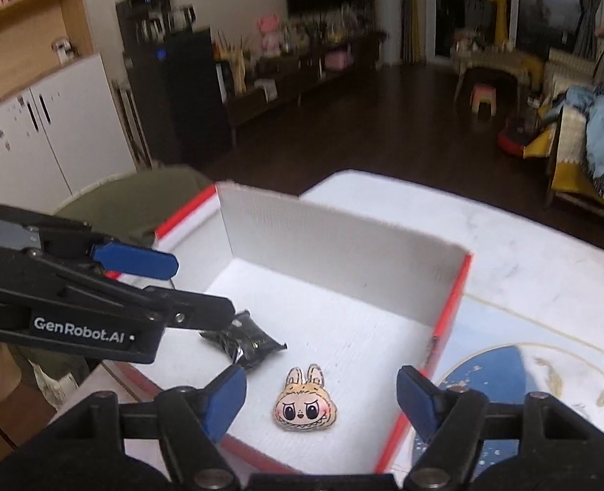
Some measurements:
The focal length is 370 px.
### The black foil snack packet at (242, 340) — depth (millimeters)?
The camera is 333 millimetres from the black foil snack packet at (242, 340).

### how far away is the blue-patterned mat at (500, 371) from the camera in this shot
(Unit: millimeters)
Estimated at 307 millimetres.

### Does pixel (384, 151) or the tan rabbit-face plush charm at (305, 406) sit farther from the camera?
That would be pixel (384, 151).

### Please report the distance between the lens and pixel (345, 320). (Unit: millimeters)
Around 379 millimetres.

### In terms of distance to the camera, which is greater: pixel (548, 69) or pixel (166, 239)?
That would be pixel (548, 69).

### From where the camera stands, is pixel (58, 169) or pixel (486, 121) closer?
Pixel (58, 169) is nearer.

